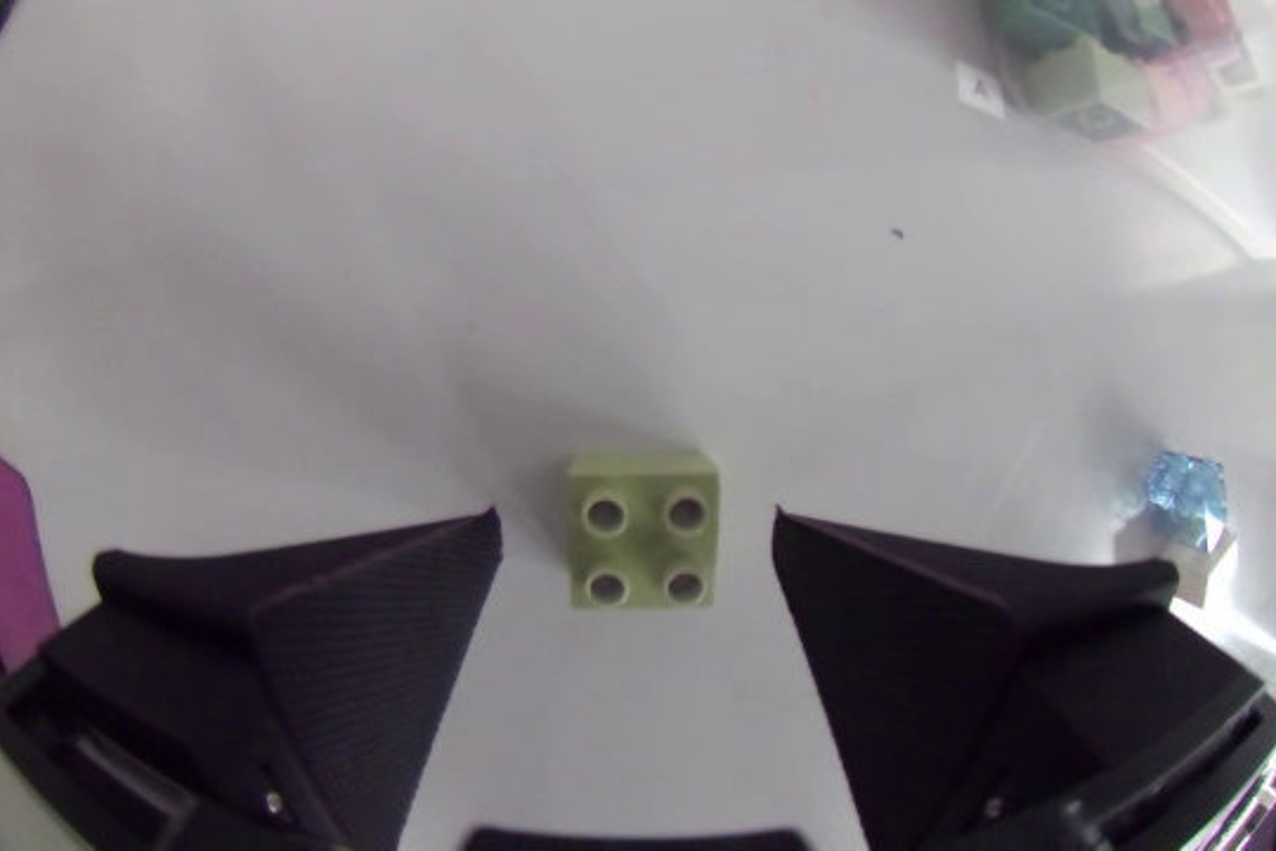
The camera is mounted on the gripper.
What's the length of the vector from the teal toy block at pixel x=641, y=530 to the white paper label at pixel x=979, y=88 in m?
0.159 metres

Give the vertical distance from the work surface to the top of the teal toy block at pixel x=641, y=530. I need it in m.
0.024 metres

